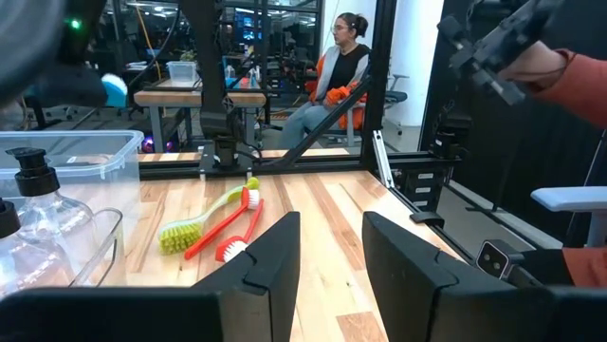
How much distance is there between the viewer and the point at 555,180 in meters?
1.904

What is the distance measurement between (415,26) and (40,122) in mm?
4371

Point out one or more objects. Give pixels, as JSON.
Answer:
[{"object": "seated person", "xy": [343, 66]}, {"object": "sleeve", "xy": [569, 81]}]

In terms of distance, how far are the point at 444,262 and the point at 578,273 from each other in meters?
0.937

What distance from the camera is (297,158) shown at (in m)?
0.761

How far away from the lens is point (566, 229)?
186.6 centimetres

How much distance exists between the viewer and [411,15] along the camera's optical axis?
11.423 feet

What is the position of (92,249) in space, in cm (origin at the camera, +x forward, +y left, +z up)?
(32.0, 22.4, -7.9)

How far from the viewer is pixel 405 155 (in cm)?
84.6

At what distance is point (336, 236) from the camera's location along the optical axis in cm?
52.0

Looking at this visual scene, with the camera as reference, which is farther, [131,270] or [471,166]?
[471,166]

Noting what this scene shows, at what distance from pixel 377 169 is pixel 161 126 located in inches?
66.33

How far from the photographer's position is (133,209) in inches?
20.51

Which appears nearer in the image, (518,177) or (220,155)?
(220,155)

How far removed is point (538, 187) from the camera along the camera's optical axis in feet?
6.565

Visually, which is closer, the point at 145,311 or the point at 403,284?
the point at 145,311

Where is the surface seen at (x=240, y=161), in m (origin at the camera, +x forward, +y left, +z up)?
(0.762, 0.161, 0.032)

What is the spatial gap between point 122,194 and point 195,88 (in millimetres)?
1625
